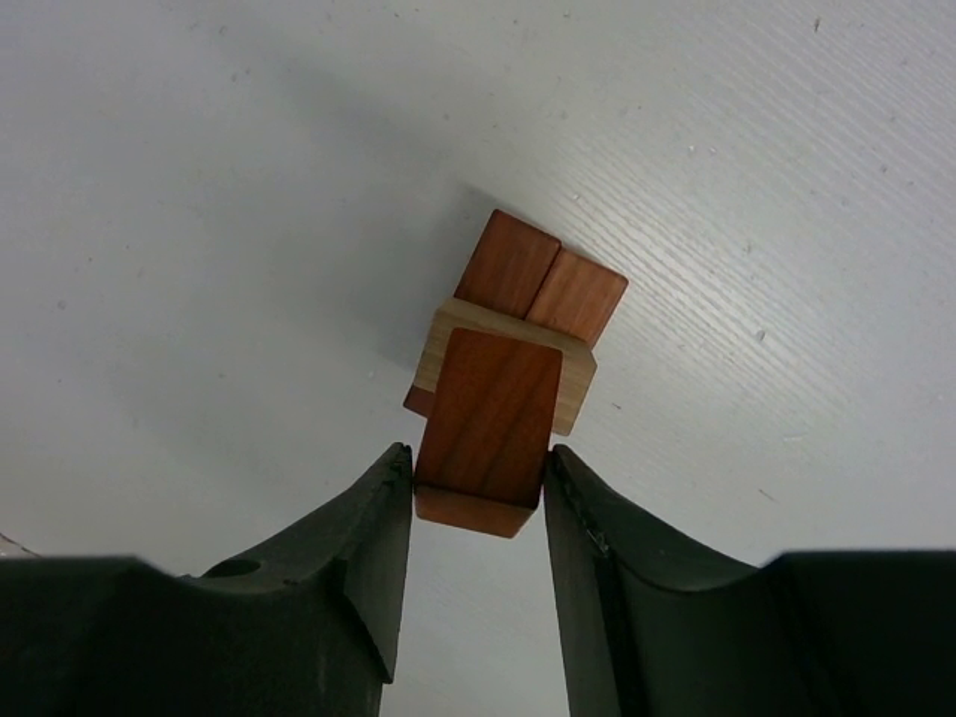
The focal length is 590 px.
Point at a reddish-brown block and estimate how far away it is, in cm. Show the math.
Location: (575, 302)
Edges: (561, 332), (595, 263)
Size in pixels = √((595 - 561)² + (332 - 263)²) = 77 px
Physical size ≈ 2.9 cm
Distance from the camera = focal length · physical size / size in pixels = 590 · 2.9 / 77 = 22.2 cm
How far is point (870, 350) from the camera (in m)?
0.267
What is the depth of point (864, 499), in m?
0.288
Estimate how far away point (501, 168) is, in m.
0.255
